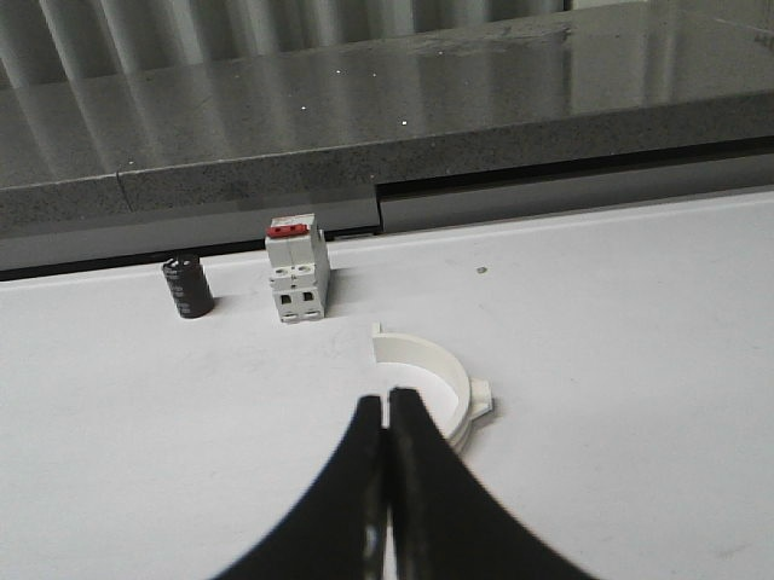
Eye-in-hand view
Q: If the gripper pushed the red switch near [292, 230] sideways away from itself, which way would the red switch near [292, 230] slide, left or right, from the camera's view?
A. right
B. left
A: B
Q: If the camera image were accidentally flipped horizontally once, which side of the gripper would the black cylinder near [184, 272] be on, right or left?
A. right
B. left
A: A
